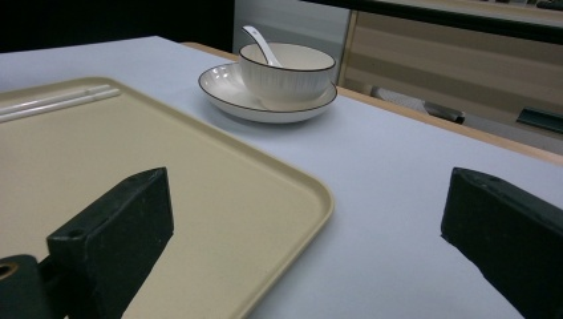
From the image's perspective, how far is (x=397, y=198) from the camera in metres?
0.251

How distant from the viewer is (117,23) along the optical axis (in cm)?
121.3

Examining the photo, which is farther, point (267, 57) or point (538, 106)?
point (538, 106)

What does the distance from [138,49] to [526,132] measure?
59.53 inches

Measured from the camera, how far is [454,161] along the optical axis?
1.028 ft

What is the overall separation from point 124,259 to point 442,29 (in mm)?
1378

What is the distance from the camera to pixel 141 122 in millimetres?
312

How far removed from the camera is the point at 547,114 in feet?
3.519

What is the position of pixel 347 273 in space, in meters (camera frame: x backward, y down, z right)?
(-0.184, 0.073, 0.042)

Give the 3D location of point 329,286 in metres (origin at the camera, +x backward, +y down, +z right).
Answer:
(-0.175, 0.077, 0.030)

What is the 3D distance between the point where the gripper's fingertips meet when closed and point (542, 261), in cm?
7.1

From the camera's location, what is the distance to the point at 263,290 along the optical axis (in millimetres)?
157

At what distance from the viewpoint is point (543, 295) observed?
2.58 inches

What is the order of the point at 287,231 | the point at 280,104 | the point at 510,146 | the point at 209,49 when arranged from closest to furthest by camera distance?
the point at 287,231 < the point at 280,104 < the point at 510,146 < the point at 209,49

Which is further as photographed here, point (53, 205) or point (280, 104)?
point (280, 104)

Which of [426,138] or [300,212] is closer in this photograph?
[300,212]

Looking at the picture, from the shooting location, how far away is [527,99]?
3.561ft

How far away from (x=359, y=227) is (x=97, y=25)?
136.5 centimetres

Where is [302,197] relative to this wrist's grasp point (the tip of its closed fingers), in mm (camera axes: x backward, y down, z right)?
(-125, 25, 8)

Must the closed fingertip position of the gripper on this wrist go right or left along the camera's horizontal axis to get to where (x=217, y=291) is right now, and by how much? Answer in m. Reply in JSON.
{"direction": "left", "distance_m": 0.045}

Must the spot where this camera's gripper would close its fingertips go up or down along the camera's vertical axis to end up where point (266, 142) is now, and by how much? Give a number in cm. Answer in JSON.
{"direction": "up", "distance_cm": 2.4}

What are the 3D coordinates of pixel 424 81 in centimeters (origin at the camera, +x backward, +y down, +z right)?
(-127.4, -34.3, 63.5)

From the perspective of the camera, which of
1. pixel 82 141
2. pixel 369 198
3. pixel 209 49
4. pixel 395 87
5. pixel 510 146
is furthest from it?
pixel 395 87

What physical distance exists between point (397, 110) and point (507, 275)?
0.464 meters

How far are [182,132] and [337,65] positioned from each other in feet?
4.466

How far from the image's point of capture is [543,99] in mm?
1058

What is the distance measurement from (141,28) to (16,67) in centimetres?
102.9
